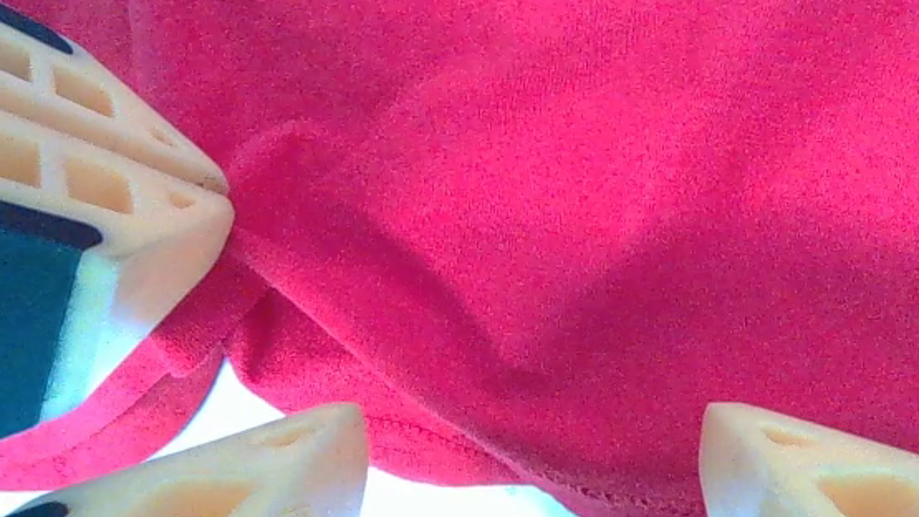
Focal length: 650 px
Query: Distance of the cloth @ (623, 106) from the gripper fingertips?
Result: roughly 75 mm
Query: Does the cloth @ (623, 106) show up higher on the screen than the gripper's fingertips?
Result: yes
